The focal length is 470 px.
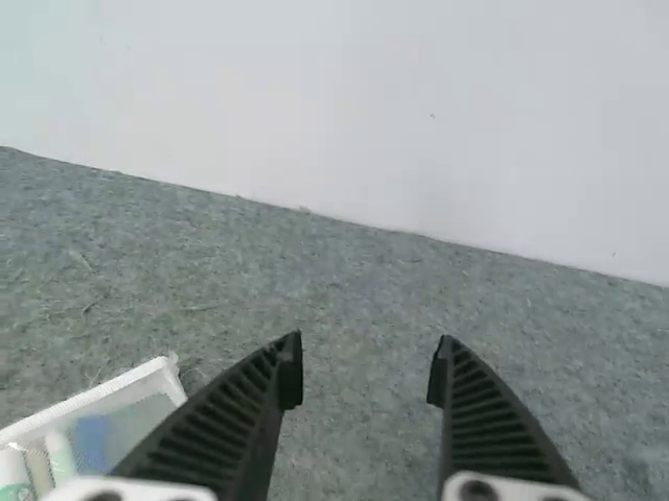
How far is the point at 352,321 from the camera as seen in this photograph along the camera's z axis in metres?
0.376

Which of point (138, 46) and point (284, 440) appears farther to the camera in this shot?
point (138, 46)

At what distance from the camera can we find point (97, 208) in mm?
421

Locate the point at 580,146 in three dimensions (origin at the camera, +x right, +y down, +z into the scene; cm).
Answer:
(19.5, -8.6, 39.1)

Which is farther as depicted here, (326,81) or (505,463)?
(326,81)

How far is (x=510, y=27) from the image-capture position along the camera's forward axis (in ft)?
1.115

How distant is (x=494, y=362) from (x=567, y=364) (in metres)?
0.064

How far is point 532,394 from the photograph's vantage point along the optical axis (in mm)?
359

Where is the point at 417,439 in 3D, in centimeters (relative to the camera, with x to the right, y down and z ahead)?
(4.9, 12.7, 31.8)

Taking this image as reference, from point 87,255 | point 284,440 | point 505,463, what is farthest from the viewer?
point 87,255

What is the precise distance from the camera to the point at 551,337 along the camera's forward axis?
0.401 m

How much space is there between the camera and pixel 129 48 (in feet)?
1.301

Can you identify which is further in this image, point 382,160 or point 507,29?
point 382,160

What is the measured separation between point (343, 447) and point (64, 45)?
0.395 metres

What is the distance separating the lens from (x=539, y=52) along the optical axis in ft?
1.142

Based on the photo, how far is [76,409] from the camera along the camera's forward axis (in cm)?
29.0

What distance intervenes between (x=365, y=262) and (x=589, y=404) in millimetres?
209

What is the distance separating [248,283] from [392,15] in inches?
9.19

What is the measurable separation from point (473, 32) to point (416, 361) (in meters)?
0.248

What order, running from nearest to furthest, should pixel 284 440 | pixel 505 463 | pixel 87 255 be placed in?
pixel 505 463 → pixel 284 440 → pixel 87 255

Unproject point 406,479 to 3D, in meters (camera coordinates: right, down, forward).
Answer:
(0.039, 0.144, 0.298)

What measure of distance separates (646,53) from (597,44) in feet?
0.121

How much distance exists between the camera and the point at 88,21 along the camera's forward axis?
1.264ft
